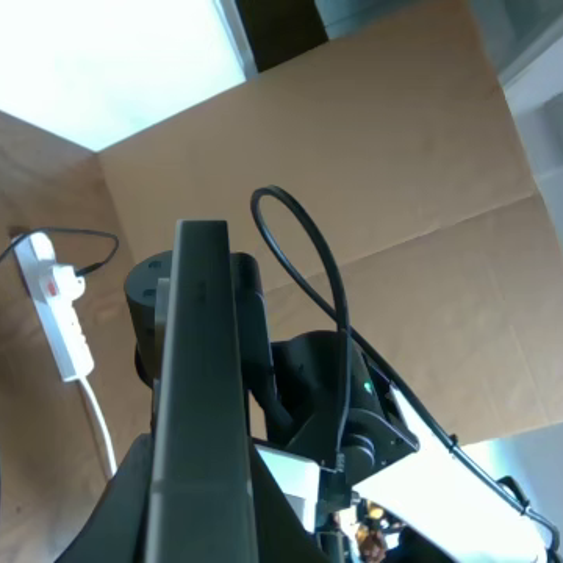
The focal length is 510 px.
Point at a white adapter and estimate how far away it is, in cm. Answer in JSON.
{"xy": [53, 282], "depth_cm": 66.3}
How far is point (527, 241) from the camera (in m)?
0.91
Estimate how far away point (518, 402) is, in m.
0.93
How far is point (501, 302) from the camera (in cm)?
92.5
